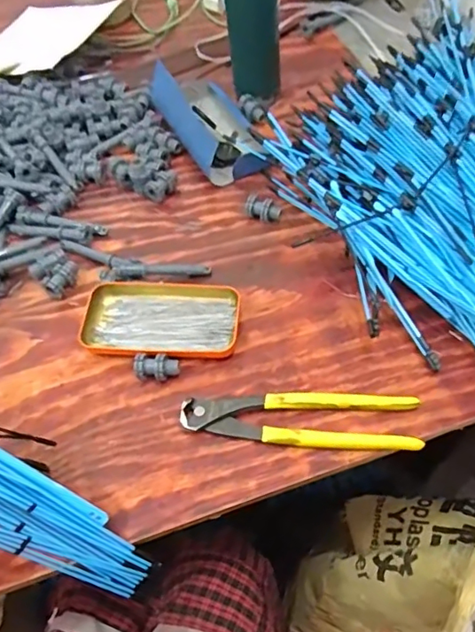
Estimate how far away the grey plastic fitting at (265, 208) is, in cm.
57.9
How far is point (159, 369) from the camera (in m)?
0.475
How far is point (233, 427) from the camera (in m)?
0.453
